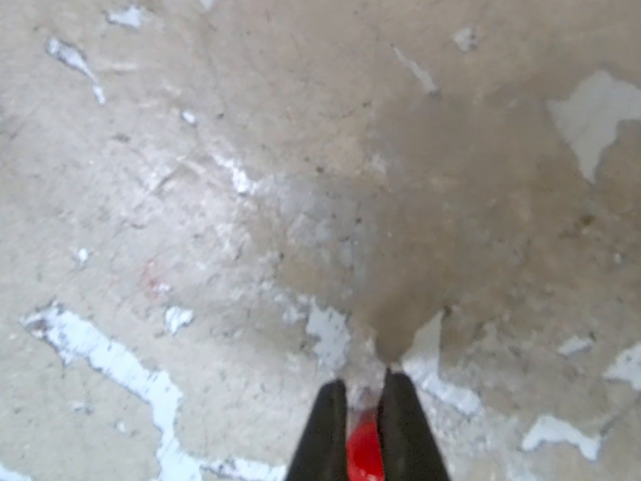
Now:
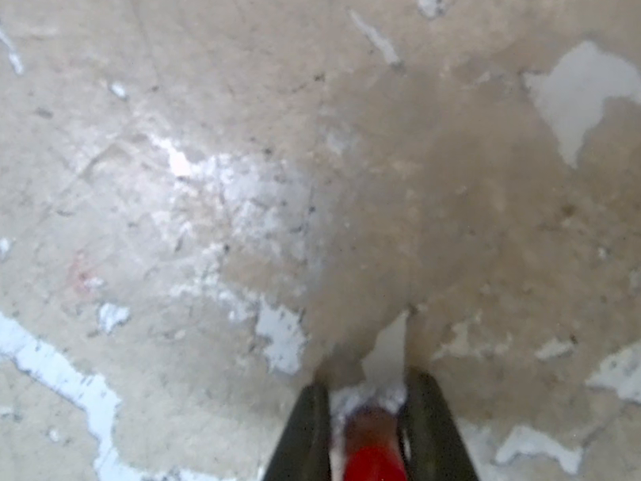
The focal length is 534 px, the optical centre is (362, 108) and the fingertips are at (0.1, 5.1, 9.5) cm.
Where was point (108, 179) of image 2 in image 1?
[177, 195]
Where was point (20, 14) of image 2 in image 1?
[104, 52]
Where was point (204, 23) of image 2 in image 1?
[265, 58]
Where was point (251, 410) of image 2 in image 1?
[300, 403]
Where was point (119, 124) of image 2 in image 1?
[188, 147]
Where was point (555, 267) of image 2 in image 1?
[575, 271]
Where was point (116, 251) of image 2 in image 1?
[183, 260]
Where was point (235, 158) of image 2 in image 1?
[291, 175]
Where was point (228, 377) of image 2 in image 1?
[280, 372]
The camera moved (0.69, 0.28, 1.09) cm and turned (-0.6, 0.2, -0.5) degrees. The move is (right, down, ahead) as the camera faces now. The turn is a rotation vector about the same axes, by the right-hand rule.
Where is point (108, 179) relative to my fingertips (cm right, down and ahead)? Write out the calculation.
Match in image 1: (177, 195)
Lens distortion: small
Without the rotation = (177, 195) rotated by (0.6, -0.2, 0.5) degrees = (174, 188)
Shift in x = 174 - 108 = 66 px
Pixels from centre = 174 - 362 = -188 px
Depth = (focal length × move right - pixels from centre × move ahead) / shift = (534 × 0.69 - (-188) × 1.09) / 66 = (368.46 - (-204.92)) / 66 = 573.38 / 66 = 8.7 cm
Right of the camera = (x - centre x) × depth / focal length = (108 - 362) × 8.7 / 534 = -4.1 cm
Down from the camera = (y - centre y) × depth / focal length = (179 - 108) × 8.7 / 534 = 1.2 cm
Offset = (right, down, depth) - fingertips = (-4.1, 1.2, 8.7) - (0.1, 5.1, 9.5) = (-4.2, -3.9, -0.8) cm
Is that point where the fingertips would close? no
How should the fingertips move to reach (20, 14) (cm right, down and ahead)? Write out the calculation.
Match in image 1: (104, 52)
Lens distortion: small
Without the rotation = (104, 52) rotated by (0.6, -0.2, 0.5) degrees = (102, 44)
Shift in x = 102 - 20 = 82 px
Pixels from centre = 102 - 362 = -260 px
Depth = (focal length × move right - pixels from centre × move ahead) / shift = (534 × 0.69 - (-260) × 1.09) / 82 = (368.46 - (-283.4)) / 82 = 651.86 / 82 = 7.9 cm
Right of the camera = (x - centre x) × depth / focal length = (20 - 362) × 7.9 / 534 = -5.1 cm
Down from the camera = (y - centre y) × depth / focal length = (14 - 108) × 7.9 / 534 = -1.4 cm
Offset = (right, down, depth) - fingertips = (-5.1, -1.4, 7.9) - (0.1, 5.1, 9.5) = (-5.2, -6.5, -1.6) cm
Is that point where the fingertips would close? no
